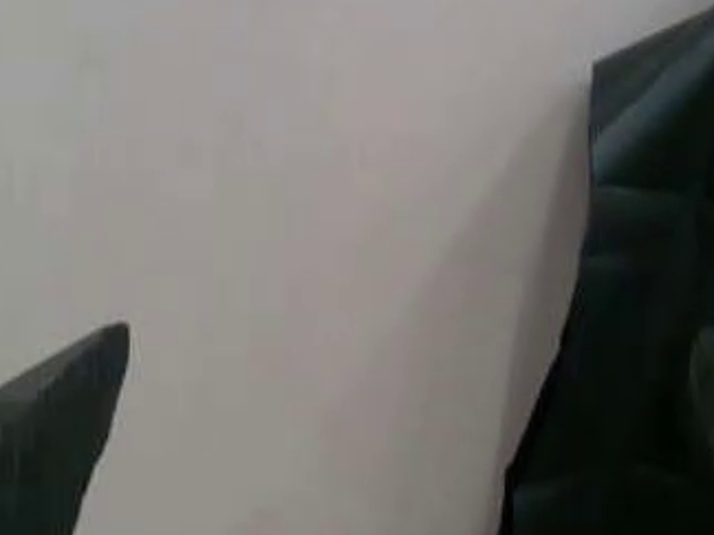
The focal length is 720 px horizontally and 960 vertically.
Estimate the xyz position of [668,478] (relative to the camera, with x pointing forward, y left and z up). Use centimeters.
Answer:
(39.9, -17.7, -9.0)

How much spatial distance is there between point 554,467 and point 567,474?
1.0 centimetres

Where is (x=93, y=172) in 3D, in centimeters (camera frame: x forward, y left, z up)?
(38.2, 14.0, 3.7)

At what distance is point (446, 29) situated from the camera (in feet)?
1.248

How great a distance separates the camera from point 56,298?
39.3 cm

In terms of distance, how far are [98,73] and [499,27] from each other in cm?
20.9

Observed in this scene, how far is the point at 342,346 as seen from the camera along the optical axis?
407mm

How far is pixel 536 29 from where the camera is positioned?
0.383 meters

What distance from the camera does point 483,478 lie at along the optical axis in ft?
1.407

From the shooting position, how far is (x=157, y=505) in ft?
1.369

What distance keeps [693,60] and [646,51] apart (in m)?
0.022

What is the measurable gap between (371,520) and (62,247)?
21.3cm

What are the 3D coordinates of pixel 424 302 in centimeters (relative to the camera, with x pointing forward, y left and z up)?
(40.5, -3.8, -1.6)

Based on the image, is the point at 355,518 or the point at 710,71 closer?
the point at 710,71

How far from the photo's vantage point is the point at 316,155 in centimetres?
38.7

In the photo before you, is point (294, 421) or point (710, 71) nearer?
point (710, 71)

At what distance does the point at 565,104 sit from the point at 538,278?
0.239 ft

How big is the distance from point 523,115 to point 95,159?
0.749ft

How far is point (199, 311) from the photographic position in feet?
1.308

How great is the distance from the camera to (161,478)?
0.414m
